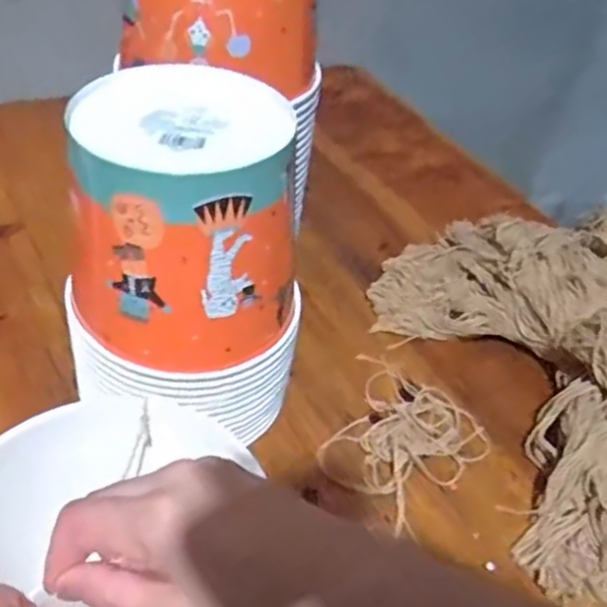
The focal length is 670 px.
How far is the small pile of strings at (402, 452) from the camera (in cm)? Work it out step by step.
Endpoints: (358, 355), (477, 461)
Real span ≈ 12.3 cm
Span in the image = sqrt((477 - 358)^2 + (461 - 355)^2) = 159 px
Depth = focal length * real span / span in the image = 670 * 12.3 / 159 = 51.8 cm
